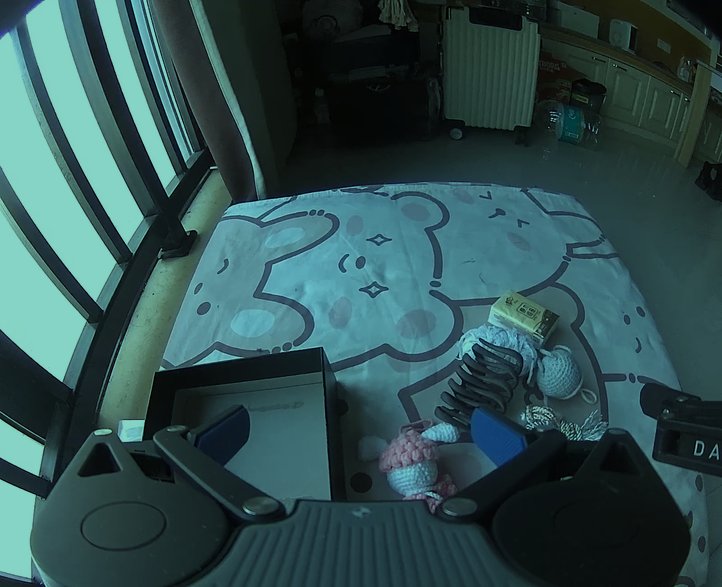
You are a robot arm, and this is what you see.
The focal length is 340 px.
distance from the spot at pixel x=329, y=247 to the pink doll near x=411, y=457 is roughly 32.0 centimeters
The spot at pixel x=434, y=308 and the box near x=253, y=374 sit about 21.6 centimeters from each other.
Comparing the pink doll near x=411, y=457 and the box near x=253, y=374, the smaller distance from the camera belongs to the pink doll.
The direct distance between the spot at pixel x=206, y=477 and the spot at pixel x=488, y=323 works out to 34.4 centimeters.
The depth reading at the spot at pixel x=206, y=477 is 6.8 centimeters.
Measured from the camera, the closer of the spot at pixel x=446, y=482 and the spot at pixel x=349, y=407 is the spot at pixel x=446, y=482.
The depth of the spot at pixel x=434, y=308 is 38.2 centimeters.
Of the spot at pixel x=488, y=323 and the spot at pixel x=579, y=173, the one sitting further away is the spot at pixel x=579, y=173.
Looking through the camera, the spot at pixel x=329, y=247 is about 47.5 centimeters away.
